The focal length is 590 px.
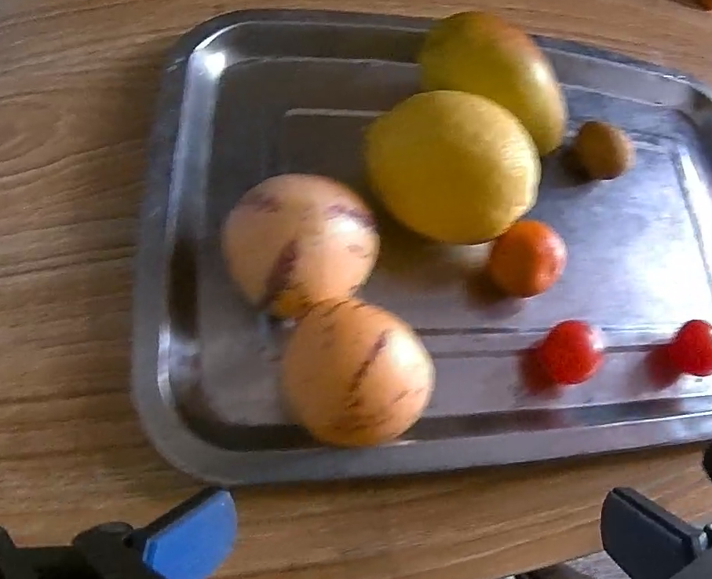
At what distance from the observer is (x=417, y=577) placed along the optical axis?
0.183m

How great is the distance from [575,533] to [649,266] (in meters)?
0.127

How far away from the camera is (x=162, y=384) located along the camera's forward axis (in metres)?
0.182

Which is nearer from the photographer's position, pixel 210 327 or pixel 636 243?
pixel 210 327

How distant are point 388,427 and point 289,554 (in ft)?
0.194

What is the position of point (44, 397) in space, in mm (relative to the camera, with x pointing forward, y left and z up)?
(186, 113, -36)

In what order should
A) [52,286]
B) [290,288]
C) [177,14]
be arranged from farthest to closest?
[177,14] > [52,286] > [290,288]

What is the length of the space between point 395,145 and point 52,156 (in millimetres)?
146

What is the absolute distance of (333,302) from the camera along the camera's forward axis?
0.569 ft

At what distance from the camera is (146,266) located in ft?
0.643

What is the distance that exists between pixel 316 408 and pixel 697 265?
20.3 centimetres

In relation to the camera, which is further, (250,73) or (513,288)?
(250,73)

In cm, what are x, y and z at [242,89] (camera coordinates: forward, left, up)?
(24.7, 5.2, 9.0)

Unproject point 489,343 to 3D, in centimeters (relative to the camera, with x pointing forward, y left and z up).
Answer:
(21.9, -5.1, -2.1)

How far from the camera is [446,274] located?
227mm

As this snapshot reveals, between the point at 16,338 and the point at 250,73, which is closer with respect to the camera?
the point at 16,338

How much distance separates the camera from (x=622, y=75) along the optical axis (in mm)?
277

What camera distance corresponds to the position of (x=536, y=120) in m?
0.226

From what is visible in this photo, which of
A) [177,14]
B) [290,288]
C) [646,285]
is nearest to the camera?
[290,288]

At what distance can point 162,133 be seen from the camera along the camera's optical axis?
0.709 feet

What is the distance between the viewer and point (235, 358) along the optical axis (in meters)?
0.203

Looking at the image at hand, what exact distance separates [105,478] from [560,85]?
27.4cm

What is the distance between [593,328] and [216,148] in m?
0.168
